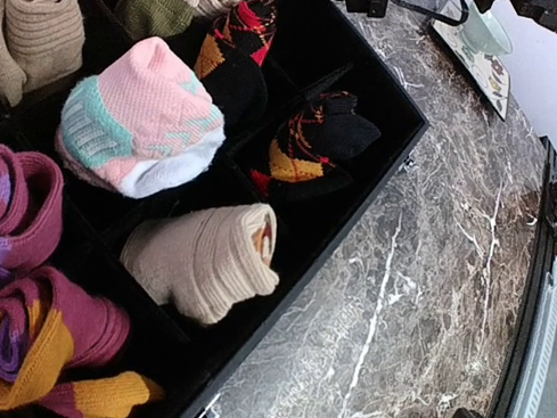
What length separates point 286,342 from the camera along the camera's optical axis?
26.3 centimetres

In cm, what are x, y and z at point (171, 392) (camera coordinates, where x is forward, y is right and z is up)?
(15.9, -4.9, -8.2)

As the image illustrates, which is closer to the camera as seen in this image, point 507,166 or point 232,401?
point 232,401

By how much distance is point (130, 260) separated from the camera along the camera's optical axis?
18.4cm

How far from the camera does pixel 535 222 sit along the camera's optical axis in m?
0.56

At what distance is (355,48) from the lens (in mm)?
304

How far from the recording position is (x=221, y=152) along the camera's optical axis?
22.2 cm

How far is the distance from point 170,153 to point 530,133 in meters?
0.79

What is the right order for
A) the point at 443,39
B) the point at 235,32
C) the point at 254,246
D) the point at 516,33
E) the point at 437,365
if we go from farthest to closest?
1. the point at 516,33
2. the point at 443,39
3. the point at 437,365
4. the point at 235,32
5. the point at 254,246

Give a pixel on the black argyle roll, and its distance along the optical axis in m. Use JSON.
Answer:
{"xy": [309, 144], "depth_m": 0.235}

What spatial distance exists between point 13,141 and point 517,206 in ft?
2.07

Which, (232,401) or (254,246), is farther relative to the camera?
(232,401)

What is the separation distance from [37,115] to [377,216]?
0.937ft

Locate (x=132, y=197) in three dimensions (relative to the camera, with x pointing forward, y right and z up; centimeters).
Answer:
(19.1, -7.5, 0.6)

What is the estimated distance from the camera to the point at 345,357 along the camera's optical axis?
0.28m

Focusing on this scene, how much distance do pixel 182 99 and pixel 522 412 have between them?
52.5 centimetres

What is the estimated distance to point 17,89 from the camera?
17.3cm

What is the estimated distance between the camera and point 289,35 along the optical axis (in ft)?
1.05
